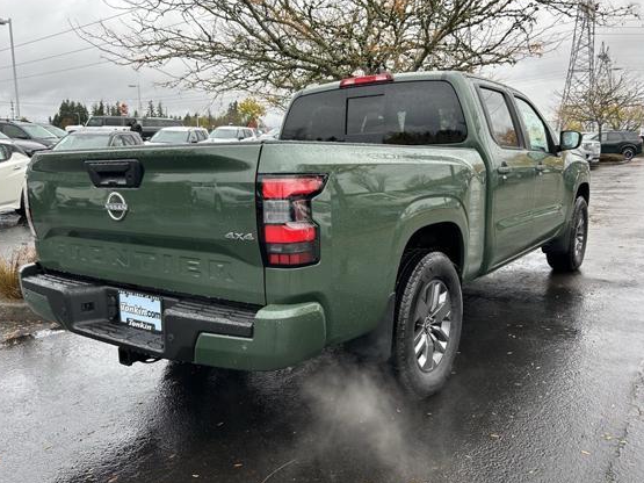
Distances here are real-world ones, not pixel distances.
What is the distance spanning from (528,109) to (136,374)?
13.3 feet

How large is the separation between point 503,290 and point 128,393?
3.90m

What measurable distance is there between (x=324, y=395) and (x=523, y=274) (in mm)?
3874

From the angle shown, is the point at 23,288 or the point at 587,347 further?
the point at 587,347

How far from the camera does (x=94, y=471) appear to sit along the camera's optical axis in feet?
9.13

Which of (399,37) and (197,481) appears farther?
(399,37)

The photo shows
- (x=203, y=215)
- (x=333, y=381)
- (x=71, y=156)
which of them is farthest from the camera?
(x=333, y=381)

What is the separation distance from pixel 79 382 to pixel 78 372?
0.19 meters

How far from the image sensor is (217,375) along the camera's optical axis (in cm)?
386

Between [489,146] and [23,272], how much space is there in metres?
3.15

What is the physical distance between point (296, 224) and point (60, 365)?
8.56 feet

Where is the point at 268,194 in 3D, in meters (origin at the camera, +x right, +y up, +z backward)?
(-0.22, 0.20, -2.41)

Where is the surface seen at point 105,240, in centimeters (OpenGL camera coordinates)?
(-115, 0, -304)

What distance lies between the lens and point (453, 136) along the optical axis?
409cm

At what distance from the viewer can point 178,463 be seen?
9.32 ft

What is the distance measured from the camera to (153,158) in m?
2.68

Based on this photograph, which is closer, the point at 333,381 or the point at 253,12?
the point at 333,381

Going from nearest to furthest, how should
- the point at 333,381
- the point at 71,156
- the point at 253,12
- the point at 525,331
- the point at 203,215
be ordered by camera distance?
the point at 203,215
the point at 71,156
the point at 333,381
the point at 525,331
the point at 253,12

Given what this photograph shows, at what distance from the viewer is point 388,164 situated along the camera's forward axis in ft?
9.57

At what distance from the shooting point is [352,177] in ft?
8.73

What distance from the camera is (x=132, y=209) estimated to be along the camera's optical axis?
2.81 meters

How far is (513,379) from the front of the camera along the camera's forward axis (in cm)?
379

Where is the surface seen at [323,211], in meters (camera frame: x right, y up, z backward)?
(0.00, 0.13, -2.50)
